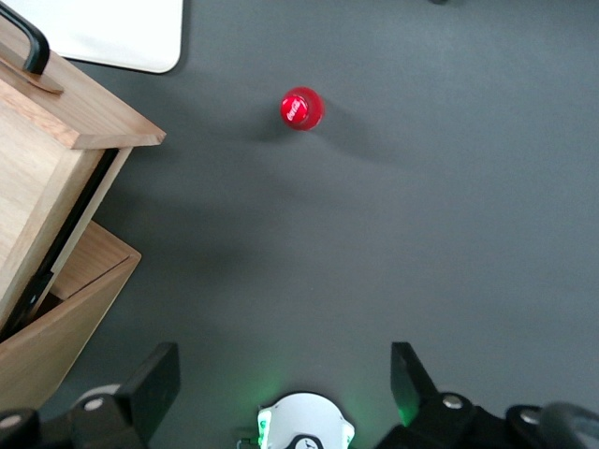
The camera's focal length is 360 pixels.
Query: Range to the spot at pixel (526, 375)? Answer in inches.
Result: About 25.7 inches.
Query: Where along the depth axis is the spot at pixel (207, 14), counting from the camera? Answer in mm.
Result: About 504 millimeters.
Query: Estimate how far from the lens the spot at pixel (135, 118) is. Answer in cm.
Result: About 38.9 centimeters.
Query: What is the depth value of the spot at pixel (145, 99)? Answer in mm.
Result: About 543 millimeters.
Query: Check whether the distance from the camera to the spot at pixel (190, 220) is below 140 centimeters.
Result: Yes.
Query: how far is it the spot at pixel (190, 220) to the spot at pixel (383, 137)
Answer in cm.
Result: About 33.5 centimeters.
